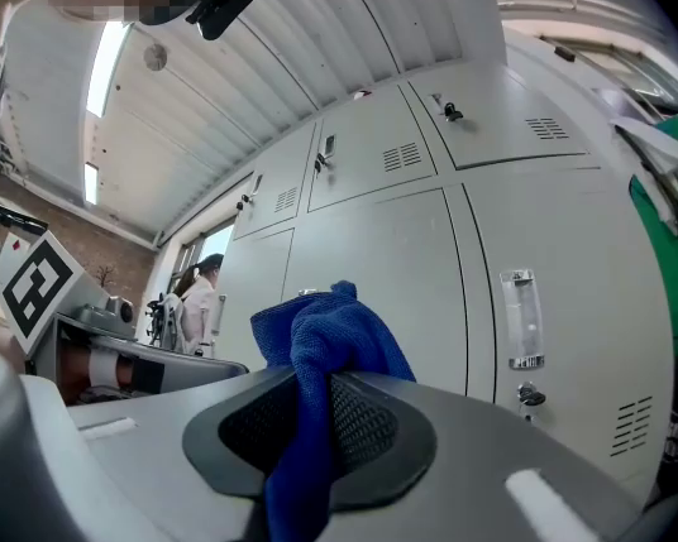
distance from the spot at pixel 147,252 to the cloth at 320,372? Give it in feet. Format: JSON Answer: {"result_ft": 15.6}
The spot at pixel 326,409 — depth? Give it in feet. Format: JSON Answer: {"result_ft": 0.3}
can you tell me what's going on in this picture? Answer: a gripper is holding a blue cloth in front of a wall of light grey metal lockers, with a person in the background.
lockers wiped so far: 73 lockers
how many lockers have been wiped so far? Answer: 73 lockers so far
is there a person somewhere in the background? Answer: yes, someone with dark hair and a light top is in the background on the left.
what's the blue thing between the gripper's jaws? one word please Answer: cloth
